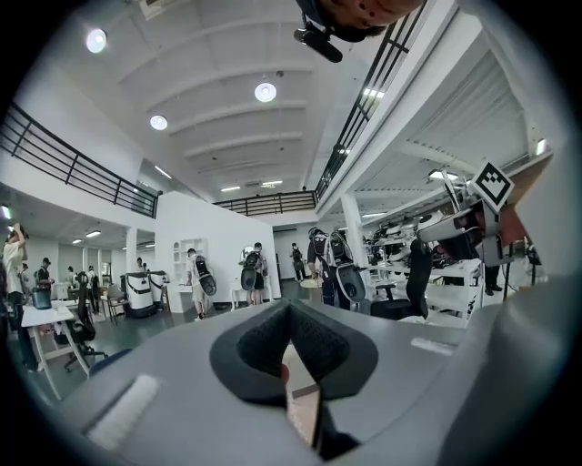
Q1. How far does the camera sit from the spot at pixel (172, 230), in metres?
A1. Roughly 3.346m

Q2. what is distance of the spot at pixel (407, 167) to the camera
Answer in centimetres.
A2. Roughly 226.5cm

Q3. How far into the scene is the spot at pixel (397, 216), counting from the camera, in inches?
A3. Roughly 81.7in

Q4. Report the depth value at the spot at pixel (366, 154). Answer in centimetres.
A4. Roughly 187.8cm

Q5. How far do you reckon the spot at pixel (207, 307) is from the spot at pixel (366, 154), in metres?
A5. Roughly 4.588m

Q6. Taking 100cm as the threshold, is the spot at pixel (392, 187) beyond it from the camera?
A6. Yes

